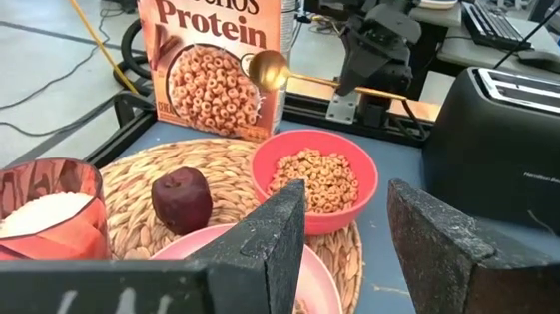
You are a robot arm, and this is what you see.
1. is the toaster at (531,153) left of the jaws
no
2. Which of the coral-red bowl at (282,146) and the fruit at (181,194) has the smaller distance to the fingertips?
the fruit
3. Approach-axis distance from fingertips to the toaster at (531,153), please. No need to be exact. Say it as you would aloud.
two hundred fifty-six millimetres
